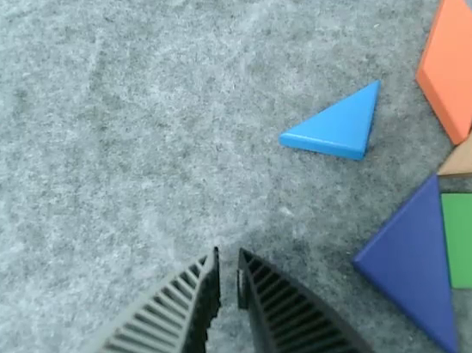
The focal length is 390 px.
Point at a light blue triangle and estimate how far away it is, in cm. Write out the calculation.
Location: (334, 129)
Edge pixels: (327, 107), (356, 159)
Span in pixels = √((356 - 327)² + (159 - 107)²) = 60 px
Real span ≈ 2.3 cm
Depth = focal length × real span / span in pixels = 390 × 2.3 / 60 = 14.9 cm
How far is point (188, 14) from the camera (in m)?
0.16
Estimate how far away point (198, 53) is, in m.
0.16
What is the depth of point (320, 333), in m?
0.09
